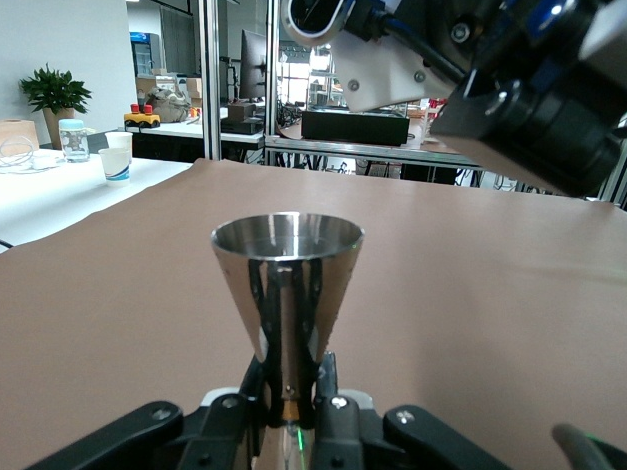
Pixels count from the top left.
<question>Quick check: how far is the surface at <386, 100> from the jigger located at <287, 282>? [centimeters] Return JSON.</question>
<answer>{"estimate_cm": 18.5}</answer>
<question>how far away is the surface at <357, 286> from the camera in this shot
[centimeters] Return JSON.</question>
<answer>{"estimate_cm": 55.1}</answer>
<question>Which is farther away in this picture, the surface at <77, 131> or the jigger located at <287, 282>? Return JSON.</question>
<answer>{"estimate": "surface at <77, 131>"}</answer>
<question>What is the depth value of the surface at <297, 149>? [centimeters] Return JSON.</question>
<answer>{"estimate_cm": 173.2}</answer>
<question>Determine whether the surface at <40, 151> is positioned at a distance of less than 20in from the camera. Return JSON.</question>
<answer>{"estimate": false}</answer>
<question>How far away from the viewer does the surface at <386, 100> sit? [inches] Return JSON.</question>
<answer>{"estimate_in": 9.9}</answer>
